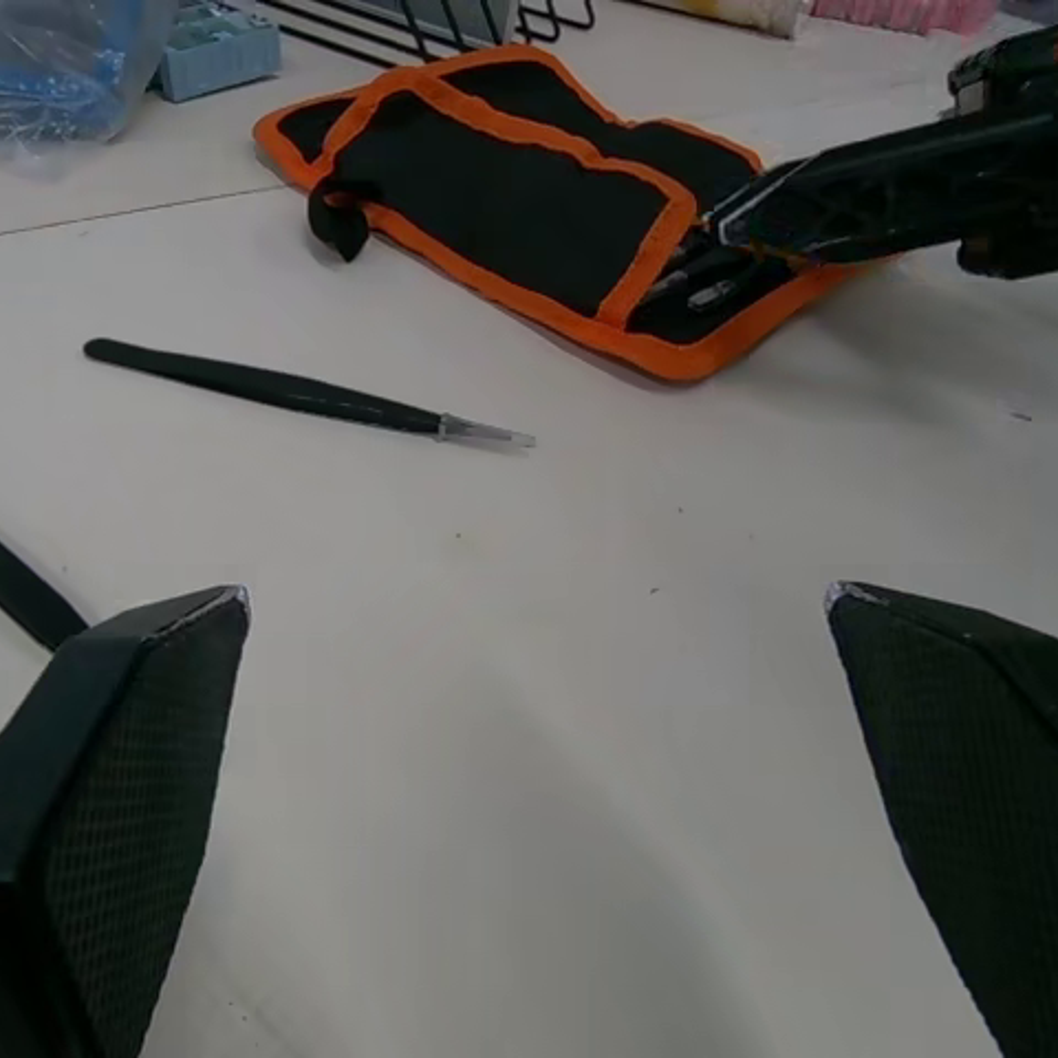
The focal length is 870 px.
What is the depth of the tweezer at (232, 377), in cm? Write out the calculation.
Actual span ≈ 11.5 cm
Opposite edges: (88, 341), (484, 440)
Apparent span = sqrt((484 - 88)^2 + (440 - 341)^2) = 408 px
Distance = focal length * actual span / apparent span = 870 * 11.5 / 408 = 24.5 cm
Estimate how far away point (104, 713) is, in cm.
6.7
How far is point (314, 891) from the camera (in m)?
0.14
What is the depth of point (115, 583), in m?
0.18
